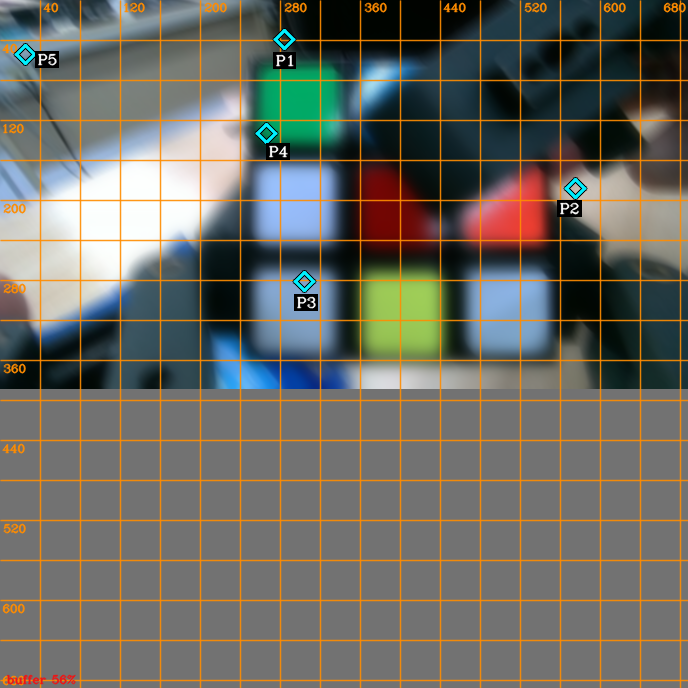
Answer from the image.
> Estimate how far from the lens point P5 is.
1106 mm
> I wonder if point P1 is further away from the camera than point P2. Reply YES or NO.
YES
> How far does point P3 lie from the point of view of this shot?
70 mm
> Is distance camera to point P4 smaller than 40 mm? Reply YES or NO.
NO
